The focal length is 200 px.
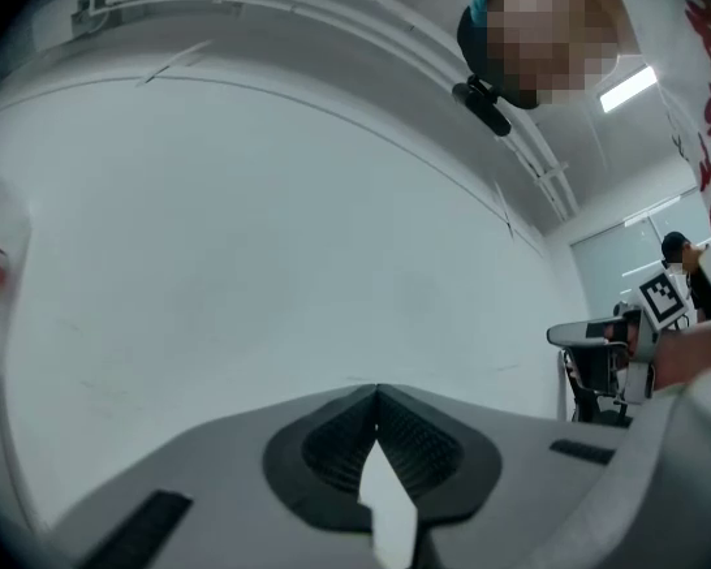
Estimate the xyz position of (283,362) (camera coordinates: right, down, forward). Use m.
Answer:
(-0.158, 0.167, 0.397)

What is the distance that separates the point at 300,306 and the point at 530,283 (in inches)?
63.06

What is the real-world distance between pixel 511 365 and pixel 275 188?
1.210 metres

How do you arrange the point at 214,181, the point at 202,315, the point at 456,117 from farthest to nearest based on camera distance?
1. the point at 456,117
2. the point at 214,181
3. the point at 202,315

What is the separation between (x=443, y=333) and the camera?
2.009ft

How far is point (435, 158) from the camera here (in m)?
1.022

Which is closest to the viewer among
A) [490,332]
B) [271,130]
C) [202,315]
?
[202,315]

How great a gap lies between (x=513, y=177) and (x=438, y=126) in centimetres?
128.2

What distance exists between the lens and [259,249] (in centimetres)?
44.9

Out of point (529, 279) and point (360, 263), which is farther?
point (529, 279)

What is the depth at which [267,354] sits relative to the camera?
15.32 inches

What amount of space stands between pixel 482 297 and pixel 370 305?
0.586 metres

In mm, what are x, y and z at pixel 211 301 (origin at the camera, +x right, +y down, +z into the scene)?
(-305, 33, 371)

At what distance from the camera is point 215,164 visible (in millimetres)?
455

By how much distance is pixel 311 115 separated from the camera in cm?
68.3

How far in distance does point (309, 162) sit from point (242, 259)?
0.401 m

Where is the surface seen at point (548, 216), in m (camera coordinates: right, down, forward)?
(2.649, -0.983, 1.922)

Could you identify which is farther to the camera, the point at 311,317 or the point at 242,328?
the point at 311,317

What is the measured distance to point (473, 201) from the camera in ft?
3.482

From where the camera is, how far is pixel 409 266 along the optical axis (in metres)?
0.639

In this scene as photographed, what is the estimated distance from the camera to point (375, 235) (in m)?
0.614

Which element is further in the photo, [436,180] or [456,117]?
[456,117]

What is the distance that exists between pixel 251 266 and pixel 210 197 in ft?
0.742
